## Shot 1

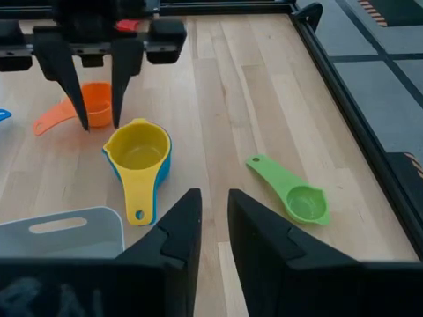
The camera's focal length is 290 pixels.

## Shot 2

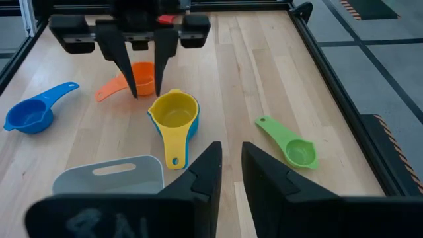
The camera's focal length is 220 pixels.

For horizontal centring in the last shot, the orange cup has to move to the right.
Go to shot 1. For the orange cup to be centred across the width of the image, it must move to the right.
